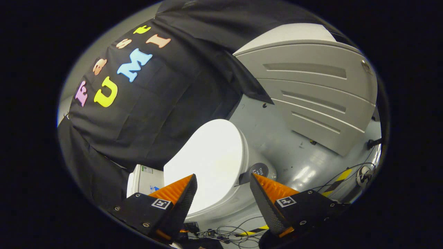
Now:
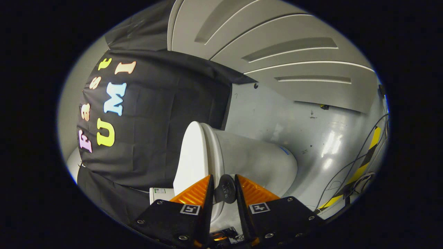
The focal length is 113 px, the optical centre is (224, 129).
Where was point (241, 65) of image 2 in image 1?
[275, 93]
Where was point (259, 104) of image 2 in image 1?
[262, 122]
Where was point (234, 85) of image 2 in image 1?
[244, 96]
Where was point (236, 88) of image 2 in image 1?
[245, 100]
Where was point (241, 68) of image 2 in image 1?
[273, 95]
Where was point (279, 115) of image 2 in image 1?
[275, 136]
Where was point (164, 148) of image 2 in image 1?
[157, 128]
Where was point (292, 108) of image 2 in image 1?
[288, 134]
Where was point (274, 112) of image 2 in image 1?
[272, 132]
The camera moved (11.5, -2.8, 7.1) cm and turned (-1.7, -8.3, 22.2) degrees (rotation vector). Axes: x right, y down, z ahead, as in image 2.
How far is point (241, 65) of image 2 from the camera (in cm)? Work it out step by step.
Same point in image 1: (275, 93)
Lens distortion: too large to triangulate
Estimated depth ≈ 25.6 cm
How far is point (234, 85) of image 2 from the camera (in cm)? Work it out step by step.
Same point in image 1: (244, 96)
Lens distortion: too large to triangulate
Estimated depth ≈ 99.9 cm
